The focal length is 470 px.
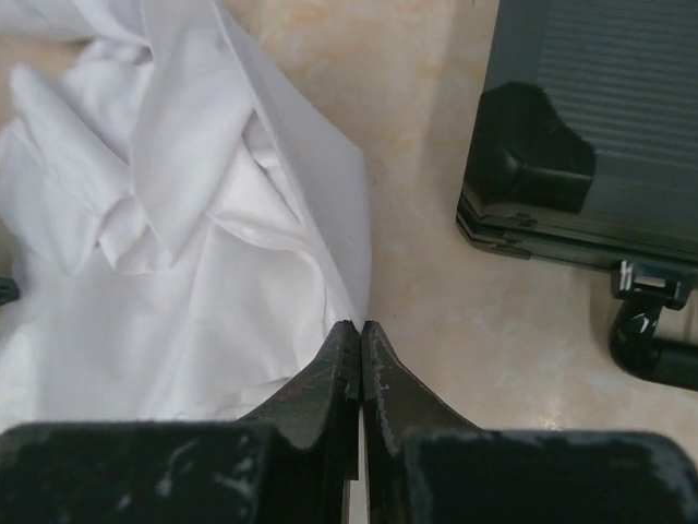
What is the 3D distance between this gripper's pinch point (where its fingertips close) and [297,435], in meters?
0.083

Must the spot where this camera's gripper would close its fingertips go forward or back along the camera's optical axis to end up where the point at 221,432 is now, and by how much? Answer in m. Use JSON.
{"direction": "back", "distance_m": 0.115}

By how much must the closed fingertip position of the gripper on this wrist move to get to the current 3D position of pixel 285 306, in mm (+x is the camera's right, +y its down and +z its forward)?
(-42, 5, 141)

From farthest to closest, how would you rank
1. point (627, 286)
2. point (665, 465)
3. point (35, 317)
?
1. point (35, 317)
2. point (627, 286)
3. point (665, 465)

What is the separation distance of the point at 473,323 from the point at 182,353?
0.576 feet

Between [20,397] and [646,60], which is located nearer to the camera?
[646,60]

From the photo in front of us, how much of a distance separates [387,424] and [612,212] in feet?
0.535

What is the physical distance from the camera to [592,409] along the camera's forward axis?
27.2 cm

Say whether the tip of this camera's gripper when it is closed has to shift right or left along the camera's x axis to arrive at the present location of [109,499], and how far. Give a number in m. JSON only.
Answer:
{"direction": "left", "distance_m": 0.019}

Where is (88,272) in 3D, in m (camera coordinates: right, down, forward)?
(-0.160, 0.006, 0.298)

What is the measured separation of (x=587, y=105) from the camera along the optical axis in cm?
19.4

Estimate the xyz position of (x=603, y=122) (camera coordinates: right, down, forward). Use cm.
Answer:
(10.6, -5.8, 19.1)

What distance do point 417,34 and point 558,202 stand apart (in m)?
0.202

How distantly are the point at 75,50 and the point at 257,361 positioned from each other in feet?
0.980

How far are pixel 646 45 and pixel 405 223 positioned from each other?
162 mm

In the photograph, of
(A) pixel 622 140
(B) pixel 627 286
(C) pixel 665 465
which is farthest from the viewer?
(B) pixel 627 286

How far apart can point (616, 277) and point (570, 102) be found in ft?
0.338

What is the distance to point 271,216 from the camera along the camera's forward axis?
0.960ft

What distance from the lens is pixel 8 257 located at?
35.8 centimetres

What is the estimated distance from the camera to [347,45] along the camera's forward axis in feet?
1.128

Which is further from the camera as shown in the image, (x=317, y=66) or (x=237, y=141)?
(x=317, y=66)

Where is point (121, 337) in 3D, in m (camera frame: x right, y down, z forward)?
(-0.136, 0.046, 0.289)

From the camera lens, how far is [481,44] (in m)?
0.326

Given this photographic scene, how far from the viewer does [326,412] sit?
0.079 m

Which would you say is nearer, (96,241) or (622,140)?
(622,140)

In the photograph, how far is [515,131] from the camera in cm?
19.7

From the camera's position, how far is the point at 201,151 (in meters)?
0.291
